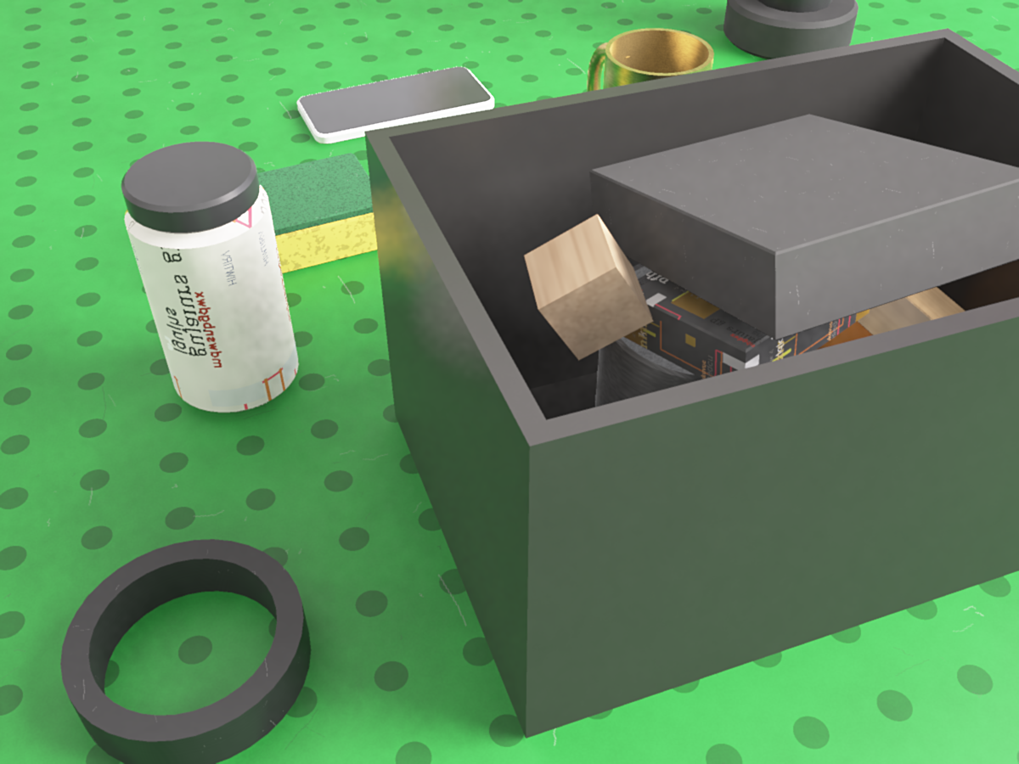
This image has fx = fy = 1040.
The box near (809, 219) is how far from the camera? Use cm.
Answer:
37.1
What margin of depth does the jar near (211, 273) have over the cube near (587, 288)? Use cm.
Answer:
9.3
how far behind point (185, 469), depth-wise, is point (130, 253)? Use cm.
Answer:
14.1
how far away is point (643, 397) from the camera in this shot
Use cm.
Answer:
32.0
